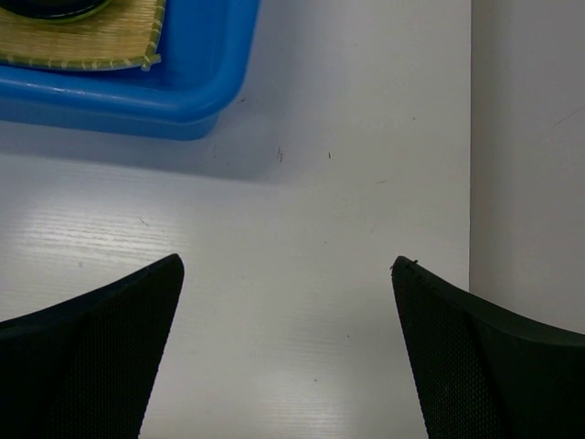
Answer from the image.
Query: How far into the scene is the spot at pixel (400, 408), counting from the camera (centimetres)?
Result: 37.8
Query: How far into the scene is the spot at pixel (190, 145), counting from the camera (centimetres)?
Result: 38.2
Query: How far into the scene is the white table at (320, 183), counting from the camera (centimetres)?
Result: 39.9
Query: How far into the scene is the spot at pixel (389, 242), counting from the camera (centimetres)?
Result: 40.1
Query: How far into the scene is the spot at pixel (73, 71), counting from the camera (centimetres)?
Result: 37.0
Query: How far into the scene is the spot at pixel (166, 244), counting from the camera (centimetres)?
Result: 36.5
